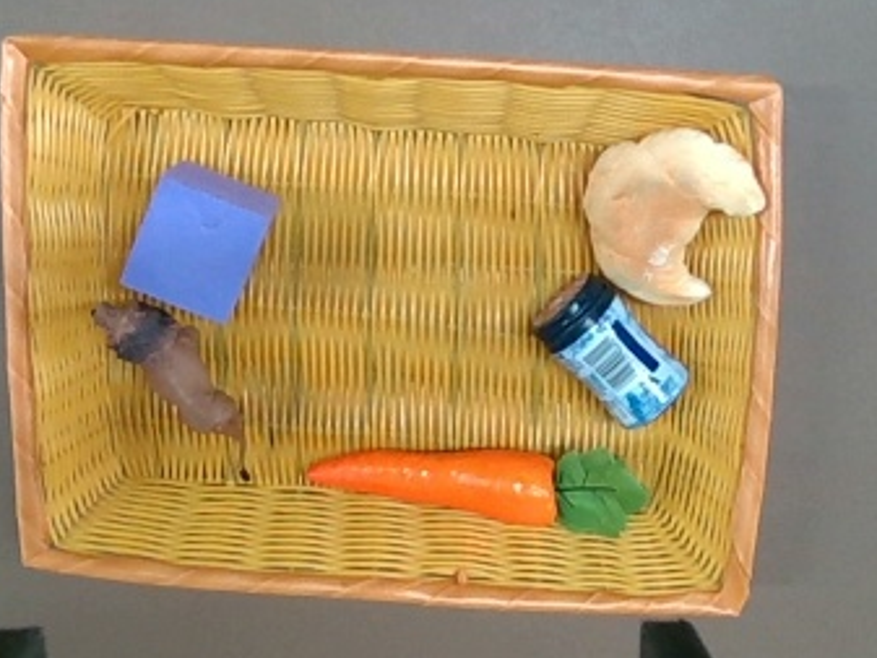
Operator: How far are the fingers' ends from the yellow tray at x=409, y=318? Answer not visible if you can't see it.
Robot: 41.7 centimetres
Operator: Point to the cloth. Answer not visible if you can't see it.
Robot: not visible
